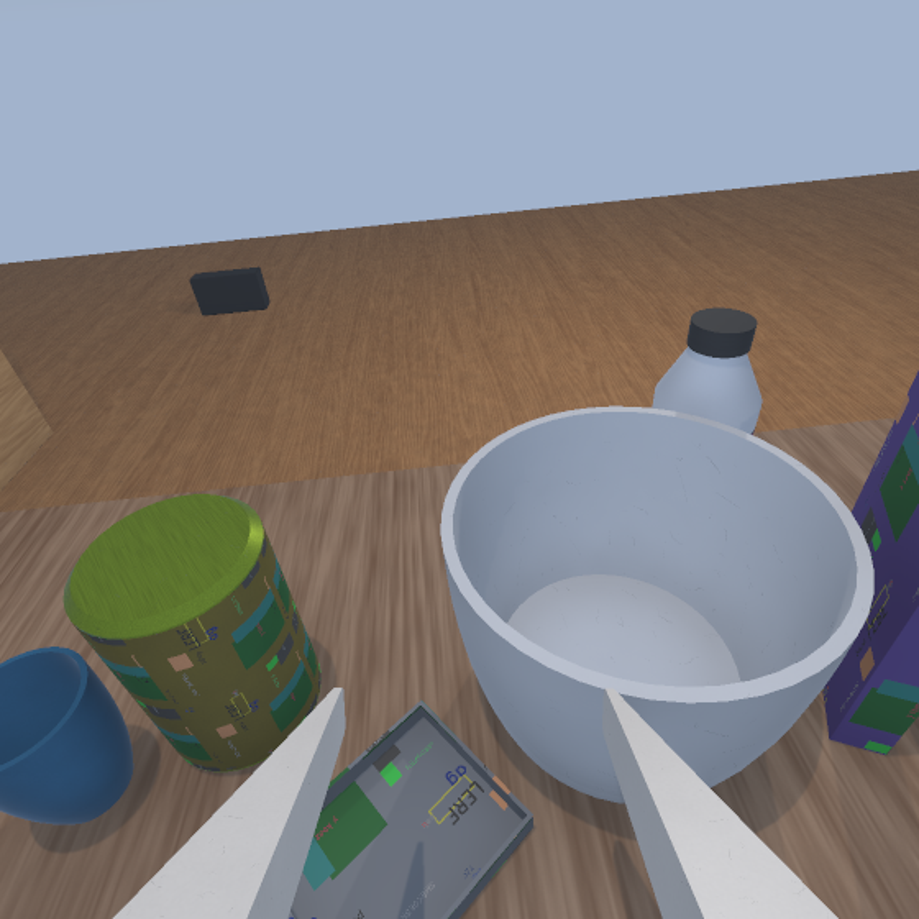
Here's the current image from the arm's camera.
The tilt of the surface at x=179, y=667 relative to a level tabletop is 90 deg.
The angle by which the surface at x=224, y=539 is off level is 0 deg.
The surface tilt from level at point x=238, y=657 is 90 deg.
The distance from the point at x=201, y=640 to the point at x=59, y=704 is 0.111m.
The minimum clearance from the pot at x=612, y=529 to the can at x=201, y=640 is 0.071m.
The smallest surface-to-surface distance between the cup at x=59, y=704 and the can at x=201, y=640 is 0.009m.
